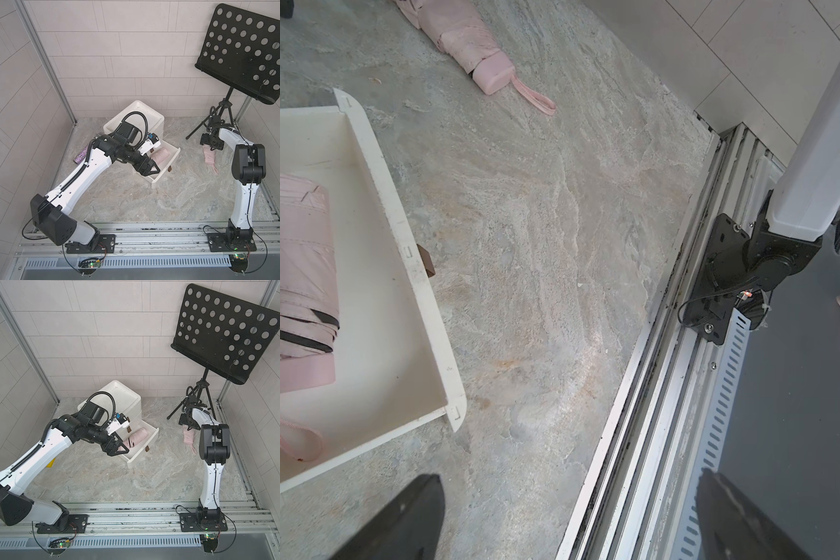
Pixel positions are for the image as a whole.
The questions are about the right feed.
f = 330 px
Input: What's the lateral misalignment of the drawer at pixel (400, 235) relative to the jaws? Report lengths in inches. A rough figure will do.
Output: Should be 5 in left.
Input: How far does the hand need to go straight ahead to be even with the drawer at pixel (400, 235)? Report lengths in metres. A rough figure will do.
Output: 0.19 m.
